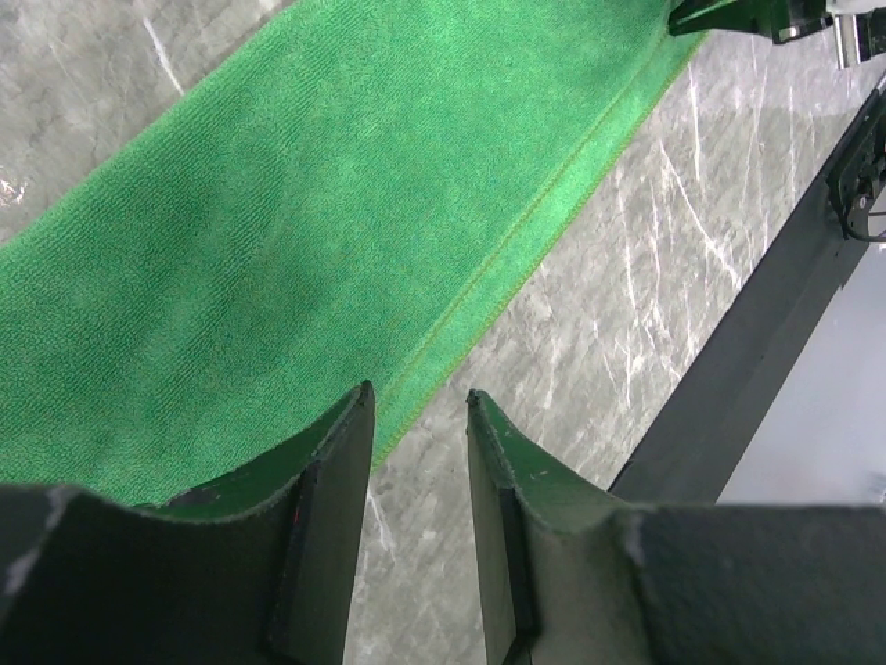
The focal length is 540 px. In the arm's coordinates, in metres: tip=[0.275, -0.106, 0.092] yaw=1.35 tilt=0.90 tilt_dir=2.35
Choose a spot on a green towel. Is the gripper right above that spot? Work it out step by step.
Green towel: pixel (324, 225)
Going straight down, the gripper lands at: (314, 353)
Gap right in the image ≈ 0.005 m
Gap up in the image ≈ 0.050 m
Image right, in the arm's axes = (cos(yaw), sin(yaw)) = (cos(1.35), sin(1.35)) = (0.219, 0.976)
Image up, in the arm's axes = (-sin(yaw), cos(yaw)) = (-0.976, 0.219)
Move = gap right · image right + gap up · image up = 0.005 · (0.219, 0.976) + 0.050 · (-0.976, 0.219) = (-0.048, 0.016) m
New position = tip + move = (0.275, -0.106) + (-0.048, 0.016) = (0.227, -0.090) m
Length of the move = √((-0.048)² + 0.016²) = 0.051 m
Lined up (within 0.02 m)? 0.051 ≥ 0.02, so no
